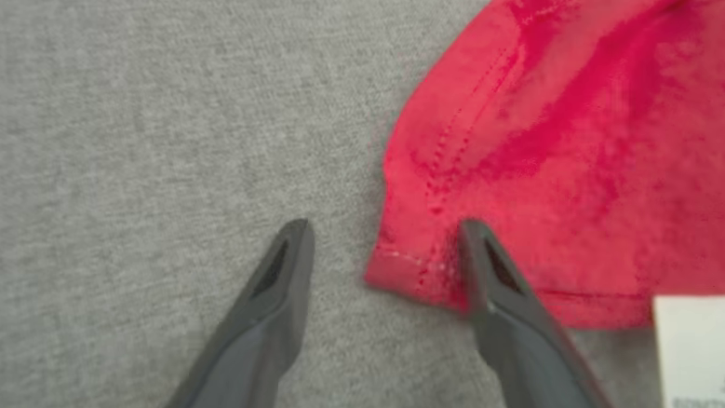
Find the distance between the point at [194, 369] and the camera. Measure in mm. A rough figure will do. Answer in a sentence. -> It's about 70 millimetres away.
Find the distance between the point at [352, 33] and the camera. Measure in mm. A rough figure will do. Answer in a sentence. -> It's about 132 millimetres away.
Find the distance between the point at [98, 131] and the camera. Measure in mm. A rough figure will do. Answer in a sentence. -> It's about 103 millimetres away.
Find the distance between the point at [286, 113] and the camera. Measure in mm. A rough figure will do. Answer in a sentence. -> It's about 115 millimetres away.
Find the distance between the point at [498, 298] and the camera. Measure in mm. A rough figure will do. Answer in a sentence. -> It's about 80 millimetres away.
